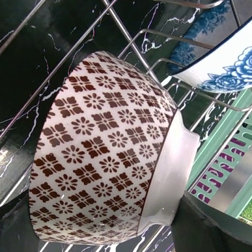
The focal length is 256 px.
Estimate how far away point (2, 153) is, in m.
0.188
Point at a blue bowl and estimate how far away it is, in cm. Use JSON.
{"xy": [250, 51], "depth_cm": 12.4}
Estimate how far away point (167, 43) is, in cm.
23.6
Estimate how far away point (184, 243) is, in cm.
11.7
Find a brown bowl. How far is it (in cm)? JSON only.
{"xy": [103, 153], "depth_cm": 10.2}
